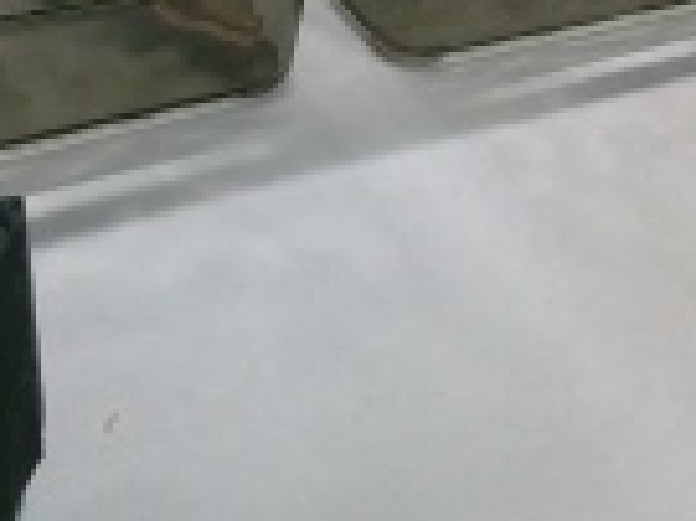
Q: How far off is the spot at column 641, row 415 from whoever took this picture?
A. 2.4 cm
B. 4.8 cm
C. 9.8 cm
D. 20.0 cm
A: D
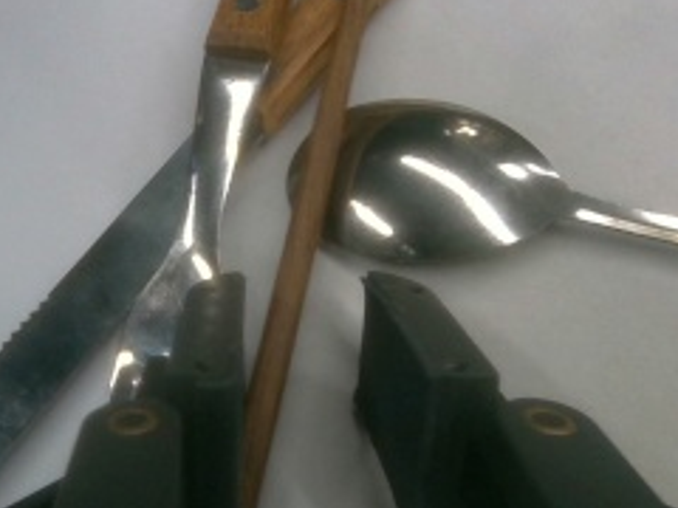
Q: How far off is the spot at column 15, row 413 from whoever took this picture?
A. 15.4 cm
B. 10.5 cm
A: B
